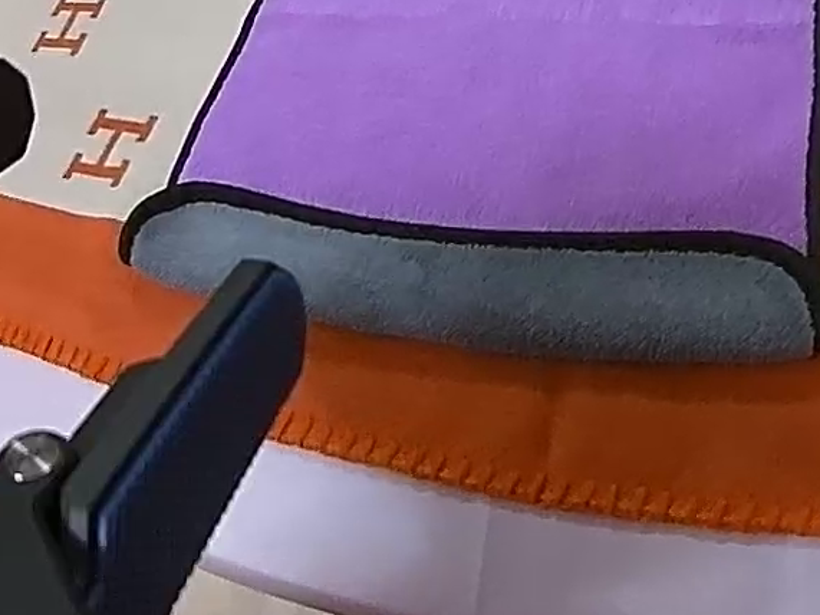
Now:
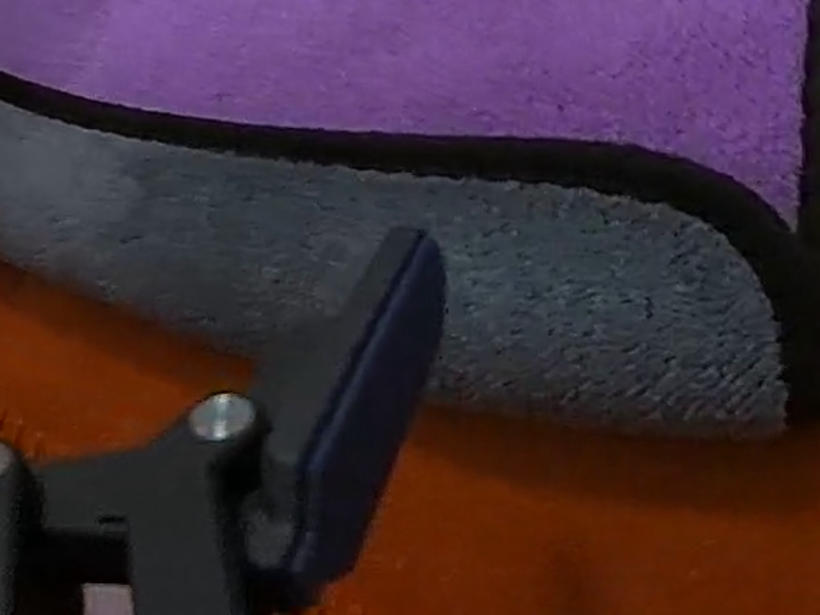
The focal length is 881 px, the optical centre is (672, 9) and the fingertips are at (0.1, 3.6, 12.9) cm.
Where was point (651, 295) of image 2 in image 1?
[749, 298]
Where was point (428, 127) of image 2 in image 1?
[617, 228]
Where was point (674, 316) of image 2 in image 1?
[760, 307]
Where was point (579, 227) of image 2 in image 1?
[709, 270]
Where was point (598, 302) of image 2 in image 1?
[723, 303]
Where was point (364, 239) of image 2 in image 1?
[590, 283]
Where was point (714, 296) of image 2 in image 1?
[779, 297]
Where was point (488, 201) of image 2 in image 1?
[660, 261]
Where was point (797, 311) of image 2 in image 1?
[815, 304]
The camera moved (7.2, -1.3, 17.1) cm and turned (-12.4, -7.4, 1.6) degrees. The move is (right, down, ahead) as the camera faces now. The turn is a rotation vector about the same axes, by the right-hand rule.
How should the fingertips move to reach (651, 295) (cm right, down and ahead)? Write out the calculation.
Match in image 1: (749, 298)
Lens distortion: small
Without the rotation = (749, 298) rotated by (12.4, 7.4, -1.6) degrees = (865, 98)
Disparity in x = 865 − 651 = 214 px
Pixels from centre = 865 − 672 = 193 px
Depth = (focal length × move right − pixels from centre × move ahead) / disparity = (881 × 7.2 − 193 × 17.1) / 214 = (6343.2 − 3300.3) / 214 = 3042.9 / 214 = 14.2 cm
Right of the camera ≈ -0.4 cm
Down from the camera ≈ 4.8 cm
Offset = (right, down, depth) − fingertips = (-0.4, 4.8, 14.2) − (0.1, 3.6, 12.9) = (-0.5, 1.2, 1.3) cm
Would closing now pinch that exact spot? maybe
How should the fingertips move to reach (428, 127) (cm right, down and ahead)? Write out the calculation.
Match in image 1: (617, 228)
Lens distortion: small
Without the rotation = (617, 228) rotated by (12.4, 7.4, -1.6) degrees = (735, 33)
Disparity in x = 735 − 428 = 307 px
Pixels from centre = 735 − 672 = 63 px
Depth = (focal length × move right − pixels from centre × move ahead) / disparity = (881 × 7.2 − 63 × 17.1) / 307 = (6343.2 − 1077.3) / 307 = 5265.9 / 307 = 17.2 cm
Right of the camera ≈ -4.9 cm
Down from the camera ≈ 2.4 cm
Offset = (right, down, depth) − fingertips = (-4.9, 2.4, 17.2) − (0.1, 3.6, 12.9) = (-5.0, -1.2, 4.3) cm
Would closing now pinch that exact spot? no
